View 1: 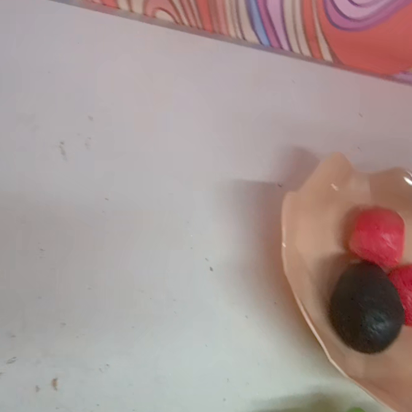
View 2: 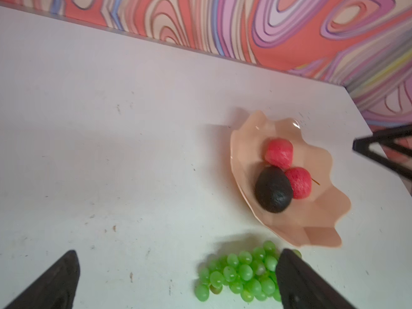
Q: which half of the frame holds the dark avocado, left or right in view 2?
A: right
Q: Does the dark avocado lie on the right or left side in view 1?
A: right
